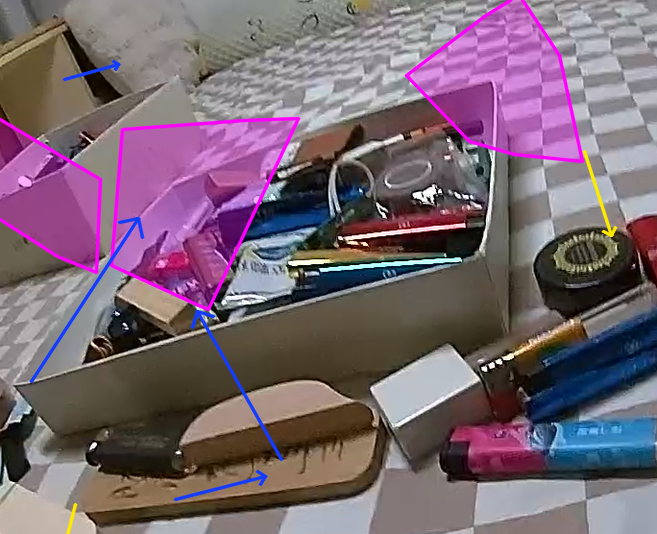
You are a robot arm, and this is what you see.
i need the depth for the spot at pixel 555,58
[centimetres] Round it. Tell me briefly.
58 cm, roughly.
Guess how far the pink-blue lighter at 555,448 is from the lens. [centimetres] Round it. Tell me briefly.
Depth: 18 cm.
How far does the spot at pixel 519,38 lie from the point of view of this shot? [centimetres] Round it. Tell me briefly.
69 cm, roughly.
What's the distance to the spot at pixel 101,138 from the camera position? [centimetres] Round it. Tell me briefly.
64 cm.
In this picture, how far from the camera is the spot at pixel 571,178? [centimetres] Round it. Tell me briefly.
Around 35 cm.
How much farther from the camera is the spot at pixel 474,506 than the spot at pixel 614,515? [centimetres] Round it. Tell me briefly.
Approximately 3 cm.
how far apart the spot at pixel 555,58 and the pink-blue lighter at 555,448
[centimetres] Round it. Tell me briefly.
Looks like 52 cm.
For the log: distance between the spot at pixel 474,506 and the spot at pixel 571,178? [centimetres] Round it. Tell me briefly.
Somewhere around 24 cm.
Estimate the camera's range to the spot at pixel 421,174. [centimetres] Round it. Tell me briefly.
About 35 cm.
